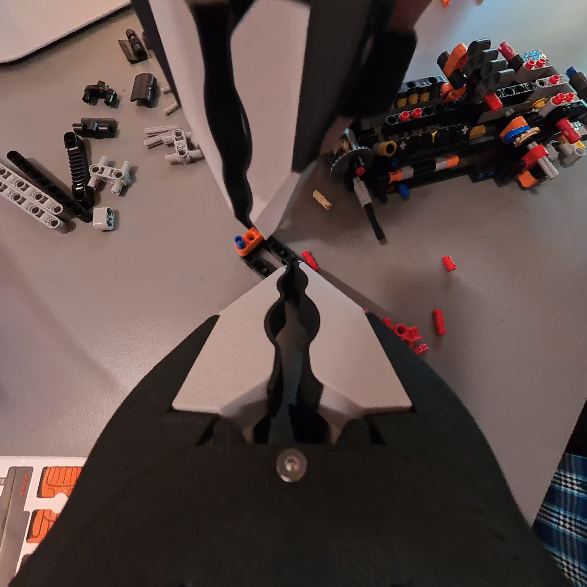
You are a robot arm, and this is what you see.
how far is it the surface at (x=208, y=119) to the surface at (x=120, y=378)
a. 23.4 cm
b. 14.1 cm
b

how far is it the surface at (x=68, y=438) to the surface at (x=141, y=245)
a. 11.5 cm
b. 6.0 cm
a

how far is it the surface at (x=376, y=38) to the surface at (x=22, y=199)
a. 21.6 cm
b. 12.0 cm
a

